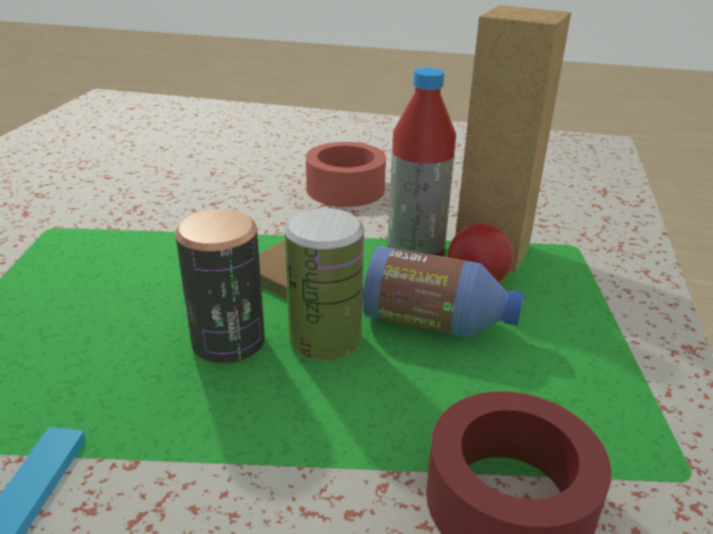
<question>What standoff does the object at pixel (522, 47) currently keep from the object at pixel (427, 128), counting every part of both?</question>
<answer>1 cm</answer>
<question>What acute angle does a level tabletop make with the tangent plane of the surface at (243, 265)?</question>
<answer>90°</answer>
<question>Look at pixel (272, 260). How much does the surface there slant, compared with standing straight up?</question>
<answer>90°</answer>
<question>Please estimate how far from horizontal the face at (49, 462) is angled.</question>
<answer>0°</answer>
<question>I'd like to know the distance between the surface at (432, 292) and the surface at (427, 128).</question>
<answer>17 cm</answer>
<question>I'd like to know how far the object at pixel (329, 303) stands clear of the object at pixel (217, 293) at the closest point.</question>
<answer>2 cm</answer>
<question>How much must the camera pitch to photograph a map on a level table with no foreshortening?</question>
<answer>58°</answer>
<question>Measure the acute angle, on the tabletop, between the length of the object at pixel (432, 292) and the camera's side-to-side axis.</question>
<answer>18°</answer>
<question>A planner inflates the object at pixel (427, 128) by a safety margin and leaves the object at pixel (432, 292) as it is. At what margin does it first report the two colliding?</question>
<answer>6 cm</answer>
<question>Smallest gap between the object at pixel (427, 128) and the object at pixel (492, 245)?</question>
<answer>2 cm</answer>
